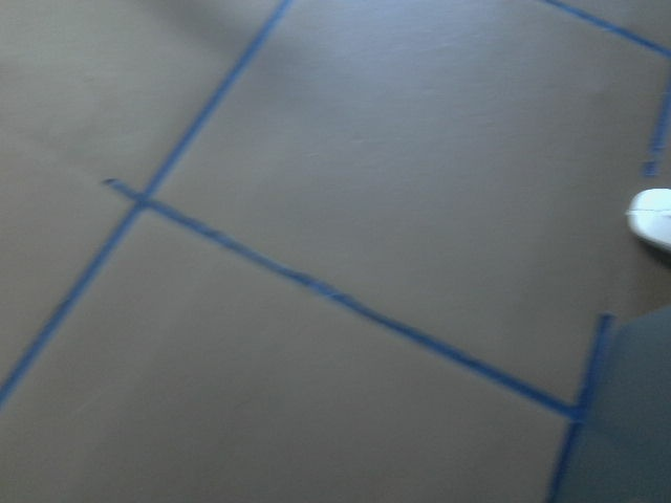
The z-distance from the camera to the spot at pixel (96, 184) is 41.4 centimetres.
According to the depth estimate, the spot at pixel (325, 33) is 48.8 centimetres from the camera.
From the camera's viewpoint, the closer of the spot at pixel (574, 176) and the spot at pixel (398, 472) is the spot at pixel (398, 472).
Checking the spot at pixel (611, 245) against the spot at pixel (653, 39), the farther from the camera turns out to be the spot at pixel (653, 39).
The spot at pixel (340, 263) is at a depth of 40.8 centimetres.
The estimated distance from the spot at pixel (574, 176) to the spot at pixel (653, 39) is 21.3 centimetres.
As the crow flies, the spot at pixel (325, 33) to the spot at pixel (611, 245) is 33.8 centimetres.
